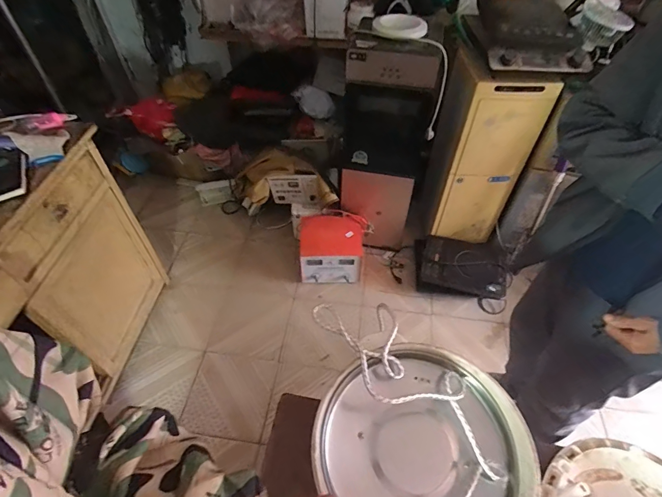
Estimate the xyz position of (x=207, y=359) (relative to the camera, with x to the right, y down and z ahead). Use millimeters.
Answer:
(-463, 417, 1452)

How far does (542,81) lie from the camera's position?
3.882 ft

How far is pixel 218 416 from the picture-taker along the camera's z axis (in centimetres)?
134.5

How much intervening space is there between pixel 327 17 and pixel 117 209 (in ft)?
3.068

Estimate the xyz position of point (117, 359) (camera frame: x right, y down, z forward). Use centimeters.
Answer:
(-72.7, 37.8, 132.1)

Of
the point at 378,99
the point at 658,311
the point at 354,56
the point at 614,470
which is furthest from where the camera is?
the point at 378,99

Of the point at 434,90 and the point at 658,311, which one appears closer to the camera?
the point at 658,311

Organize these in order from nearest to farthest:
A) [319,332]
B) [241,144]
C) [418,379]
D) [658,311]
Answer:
1. [418,379]
2. [658,311]
3. [319,332]
4. [241,144]

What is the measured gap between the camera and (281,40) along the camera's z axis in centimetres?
131.7

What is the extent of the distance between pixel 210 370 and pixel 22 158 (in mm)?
885

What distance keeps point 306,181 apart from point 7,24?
3.597ft

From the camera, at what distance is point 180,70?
154.3 centimetres

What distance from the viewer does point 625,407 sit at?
1.342 m

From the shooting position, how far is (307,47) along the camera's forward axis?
4.521 feet

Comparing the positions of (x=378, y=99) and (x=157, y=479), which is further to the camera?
(x=378, y=99)

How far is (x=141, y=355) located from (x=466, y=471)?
4.346 feet

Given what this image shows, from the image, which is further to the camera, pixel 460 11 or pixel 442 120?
pixel 442 120

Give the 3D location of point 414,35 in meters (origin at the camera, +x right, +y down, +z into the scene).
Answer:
(0.239, -0.607, 1.105)

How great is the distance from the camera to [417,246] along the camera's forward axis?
167.9cm

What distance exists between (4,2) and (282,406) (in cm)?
148.7

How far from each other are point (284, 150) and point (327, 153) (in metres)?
0.178

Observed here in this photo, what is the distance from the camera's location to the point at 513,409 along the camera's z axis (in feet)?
1.467

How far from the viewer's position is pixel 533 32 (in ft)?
3.554
